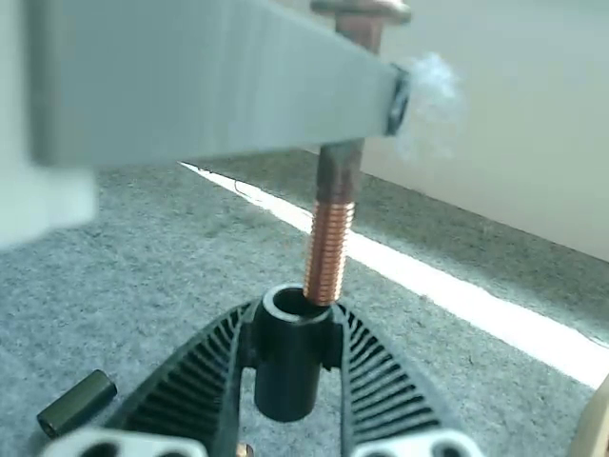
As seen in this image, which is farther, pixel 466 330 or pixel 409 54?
pixel 409 54

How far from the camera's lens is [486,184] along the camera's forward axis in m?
0.453

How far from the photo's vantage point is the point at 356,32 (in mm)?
86

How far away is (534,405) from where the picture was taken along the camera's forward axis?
0.264m

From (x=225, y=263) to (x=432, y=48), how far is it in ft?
0.977

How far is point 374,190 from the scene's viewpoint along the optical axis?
1.599 feet

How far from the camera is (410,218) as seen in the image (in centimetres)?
44.4

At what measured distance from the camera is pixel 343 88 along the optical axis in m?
0.071

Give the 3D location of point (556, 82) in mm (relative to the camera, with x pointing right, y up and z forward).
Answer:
(216, 132, 386)

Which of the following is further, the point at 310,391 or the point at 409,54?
the point at 409,54

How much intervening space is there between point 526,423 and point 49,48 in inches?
11.46

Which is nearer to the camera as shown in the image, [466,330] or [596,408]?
[596,408]

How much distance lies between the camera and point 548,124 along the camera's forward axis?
0.402 metres

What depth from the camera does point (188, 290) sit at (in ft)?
1.033

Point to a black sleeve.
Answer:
(285,370)

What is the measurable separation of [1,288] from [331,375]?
0.234 m

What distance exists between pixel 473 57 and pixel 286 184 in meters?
0.227

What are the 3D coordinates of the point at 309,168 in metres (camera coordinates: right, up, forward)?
(-0.007, 0.074, 0.522)
